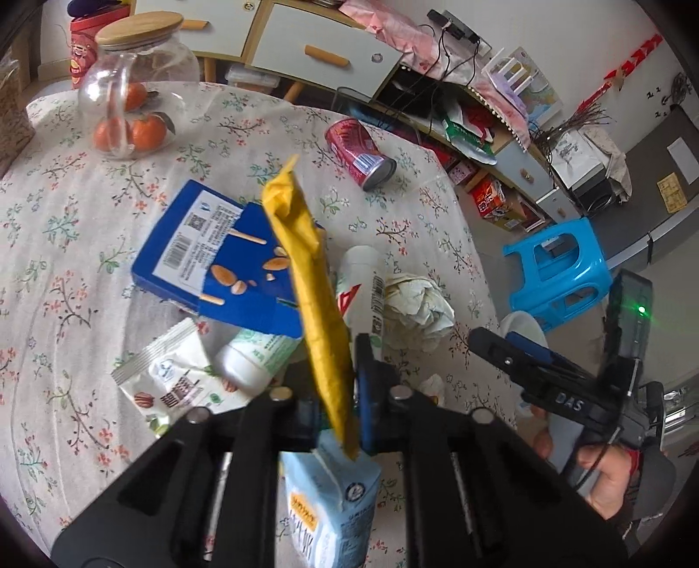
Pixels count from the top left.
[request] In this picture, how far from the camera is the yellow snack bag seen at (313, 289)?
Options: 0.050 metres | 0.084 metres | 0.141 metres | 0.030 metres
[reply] 0.084 metres
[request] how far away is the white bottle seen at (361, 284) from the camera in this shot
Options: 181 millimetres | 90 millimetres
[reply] 181 millimetres
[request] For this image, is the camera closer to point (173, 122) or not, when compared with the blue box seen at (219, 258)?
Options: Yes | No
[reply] No
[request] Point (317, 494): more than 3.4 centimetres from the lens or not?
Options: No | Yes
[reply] Yes
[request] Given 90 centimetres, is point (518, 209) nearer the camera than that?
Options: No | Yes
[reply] No
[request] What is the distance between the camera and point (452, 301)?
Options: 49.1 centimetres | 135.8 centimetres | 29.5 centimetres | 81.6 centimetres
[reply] 29.5 centimetres
